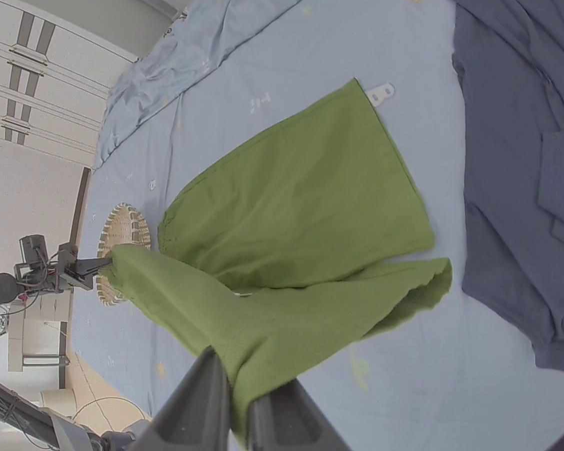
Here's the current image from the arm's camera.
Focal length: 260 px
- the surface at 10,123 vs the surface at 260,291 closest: the surface at 260,291
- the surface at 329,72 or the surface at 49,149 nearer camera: the surface at 329,72
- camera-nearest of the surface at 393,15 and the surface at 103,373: the surface at 393,15
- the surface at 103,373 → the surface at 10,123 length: 2027 mm
